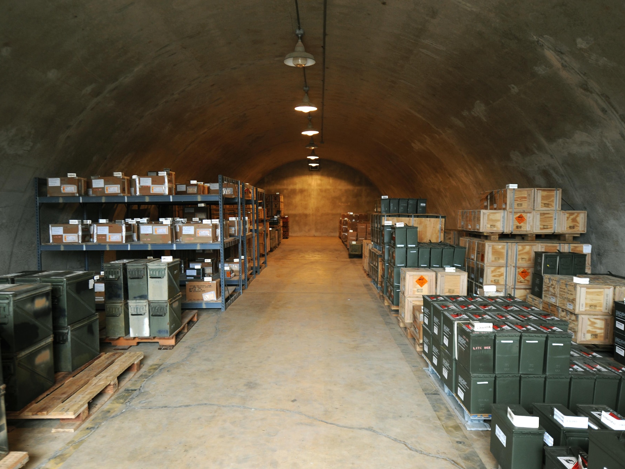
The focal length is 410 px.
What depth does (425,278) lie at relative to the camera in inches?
281

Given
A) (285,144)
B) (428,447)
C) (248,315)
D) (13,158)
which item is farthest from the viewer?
(285,144)

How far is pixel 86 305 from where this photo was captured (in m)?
5.14

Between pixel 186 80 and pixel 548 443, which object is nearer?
pixel 548 443

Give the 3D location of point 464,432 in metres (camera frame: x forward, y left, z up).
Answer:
(4.06, -1.49, -1.94)

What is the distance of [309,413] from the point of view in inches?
171

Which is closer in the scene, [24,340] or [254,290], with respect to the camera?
[24,340]

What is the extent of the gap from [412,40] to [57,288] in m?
6.71

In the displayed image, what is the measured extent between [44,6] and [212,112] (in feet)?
23.1

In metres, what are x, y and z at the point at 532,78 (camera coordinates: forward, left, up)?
(6.51, -3.45, 2.45)

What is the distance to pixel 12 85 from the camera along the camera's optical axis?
5757 millimetres

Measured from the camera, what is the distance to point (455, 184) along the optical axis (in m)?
13.8

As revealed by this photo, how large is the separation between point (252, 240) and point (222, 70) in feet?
18.8

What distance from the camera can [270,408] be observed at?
4433 mm

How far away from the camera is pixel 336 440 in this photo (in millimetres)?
3843

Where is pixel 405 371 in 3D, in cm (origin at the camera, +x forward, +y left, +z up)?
(555, -125, -185)

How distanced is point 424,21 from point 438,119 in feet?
14.4

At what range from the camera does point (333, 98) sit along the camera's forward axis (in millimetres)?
12525

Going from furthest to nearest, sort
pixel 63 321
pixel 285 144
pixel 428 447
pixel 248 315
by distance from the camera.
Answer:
pixel 285 144 → pixel 248 315 → pixel 63 321 → pixel 428 447

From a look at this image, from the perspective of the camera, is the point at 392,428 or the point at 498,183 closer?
the point at 392,428

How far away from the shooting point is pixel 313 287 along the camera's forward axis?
36.5 feet

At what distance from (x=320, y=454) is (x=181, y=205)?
9.36m

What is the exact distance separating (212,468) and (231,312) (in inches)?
205
